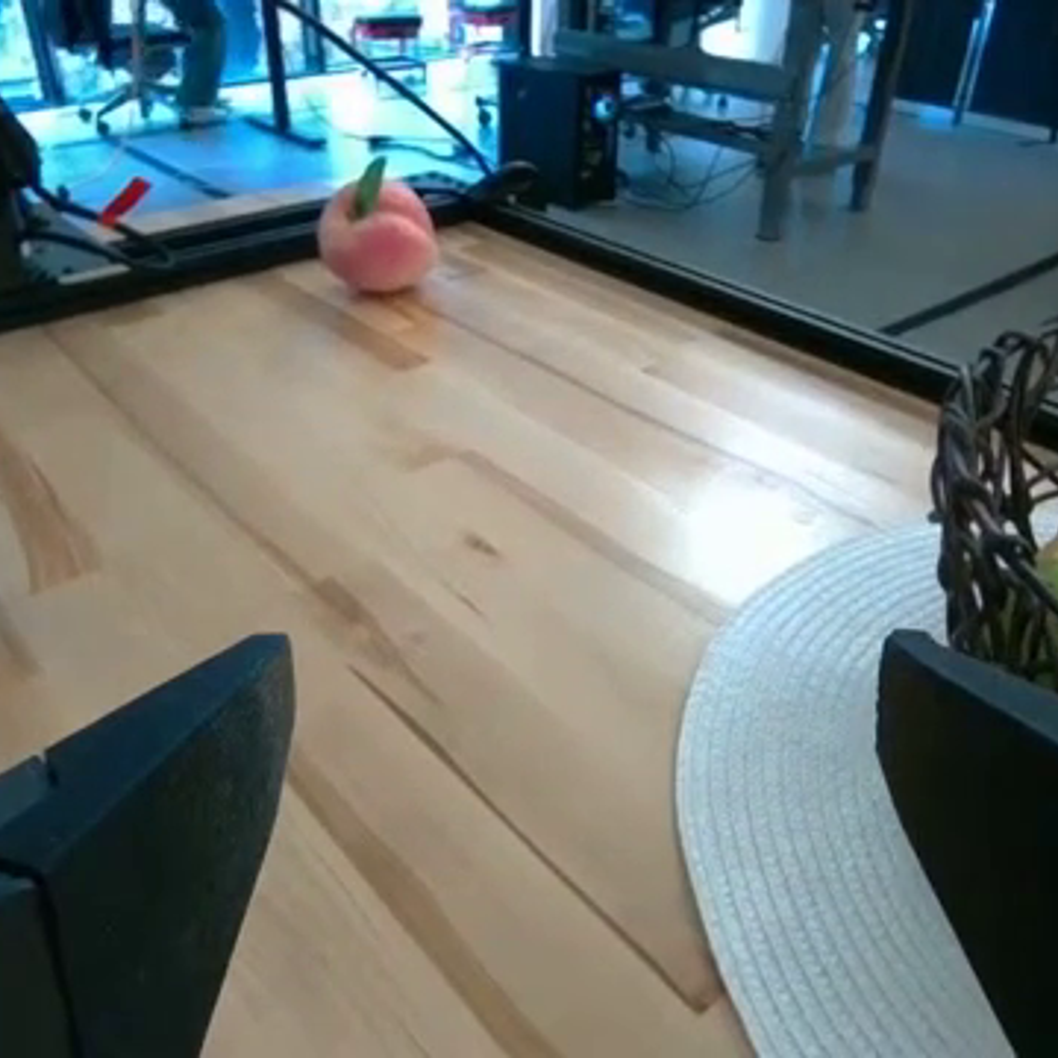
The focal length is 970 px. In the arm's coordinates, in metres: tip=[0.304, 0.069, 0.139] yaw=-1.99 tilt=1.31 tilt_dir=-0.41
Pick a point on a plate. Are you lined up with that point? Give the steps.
Plate: at (844, 794)
Going straight down, the gripper lands: below the picture
Error right in the picture: about 0.090 m
Error up in the picture: about 0.118 m
Picture right, in the arm's axes = (cos(yaw), sin(yaw)) = (cos(-1.99), sin(-1.99)) = (-0.407, -0.913)
Picture up, in the arm's axes = (-sin(yaw), cos(yaw)) = (0.913, -0.407)
Move = error right * picture right + error up * picture up = 0.090 * (-0.407, -0.913) + 0.118 * (0.913, -0.407) = (0.071, -0.130) m
New position = tip + move = (0.304, 0.069) + (0.071, -0.130) = (0.375, -0.061) m
Length of the move = sqrt(0.071^2 + (-0.130)^2) = 0.148 m
Lined up (within 0.02 m)? 0.148 >= 0.02, so no
